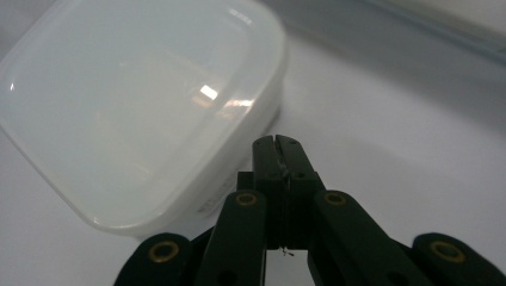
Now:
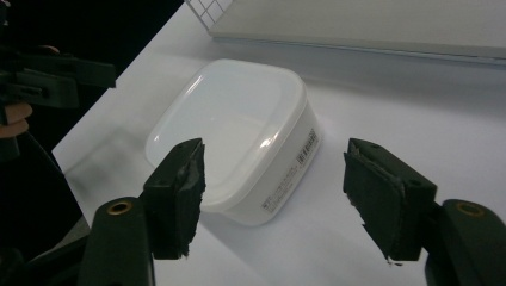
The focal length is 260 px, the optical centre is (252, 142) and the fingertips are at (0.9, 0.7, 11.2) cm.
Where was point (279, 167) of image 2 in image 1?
[231, 162]
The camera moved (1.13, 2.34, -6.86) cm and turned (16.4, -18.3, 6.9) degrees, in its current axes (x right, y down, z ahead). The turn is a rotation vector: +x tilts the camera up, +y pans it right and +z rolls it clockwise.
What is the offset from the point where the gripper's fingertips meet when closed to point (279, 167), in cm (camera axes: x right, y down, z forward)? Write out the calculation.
In image 1: (231, 162)
Lens distortion: small
Corrected for the turn = (231, 162) rotated by (-16.4, 18.3, -6.9) degrees = (325, 240)
Parallax in y = 240 - 167 = 73 px
Pixels from centre = 240 - 142 = 98 px
Depth = (focal length × move down - pixels from centre × move ahead) / parallax = (260 × 2.34 - 98 × (-6.86)) / 73 = (608.4 - (-672.28)) / 73 = 1280.68 / 73 = 17.5 cm
Right of the camera = (x - centre x) × depth / focal length = (279 - 252) × 17.5 / 260 = 1.8 cm
Down from the camera = (y - centre y) × depth / focal length = (167 - 142) × 17.5 / 260 = 1.7 cm
Offset = (right, down, depth) - fingertips = (1.8, 1.7, 17.5) - (0.9, 0.7, 11.2) = (0.9, 1.0, 6.3) cm
Is that point where the fingertips would close? no
